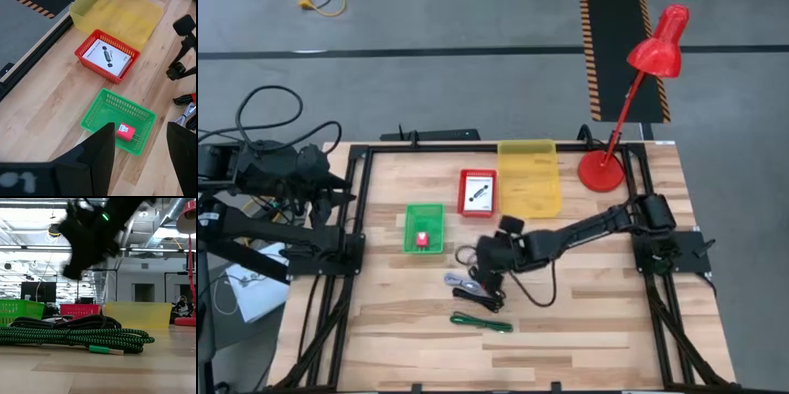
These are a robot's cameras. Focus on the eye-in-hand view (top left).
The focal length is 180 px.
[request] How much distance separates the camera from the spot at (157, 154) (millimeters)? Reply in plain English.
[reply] The spot at (157, 154) is at a depth of 432mm.
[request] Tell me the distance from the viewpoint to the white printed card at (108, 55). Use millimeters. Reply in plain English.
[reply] The white printed card at (108, 55) is at a depth of 512mm.
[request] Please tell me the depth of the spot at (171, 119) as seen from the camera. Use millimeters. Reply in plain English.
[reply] The distance between the camera and the spot at (171, 119) comes out to 470mm.
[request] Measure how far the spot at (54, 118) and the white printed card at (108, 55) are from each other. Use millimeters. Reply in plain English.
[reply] Taking depth into account, the spot at (54, 118) and the white printed card at (108, 55) are 227mm apart.
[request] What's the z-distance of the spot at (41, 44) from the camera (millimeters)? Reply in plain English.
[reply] From where the picture was taken, the spot at (41, 44) is about 554mm away.
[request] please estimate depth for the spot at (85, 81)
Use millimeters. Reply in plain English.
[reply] The distance between the lens and the spot at (85, 81) is 520mm.
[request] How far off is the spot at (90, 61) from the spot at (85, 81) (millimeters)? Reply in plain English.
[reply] Measured in 3D, the distance from the spot at (85, 81) to the spot at (90, 61) is 60mm.
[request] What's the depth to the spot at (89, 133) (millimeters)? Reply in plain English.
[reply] From the look of it, the spot at (89, 133) is 458mm from the camera.
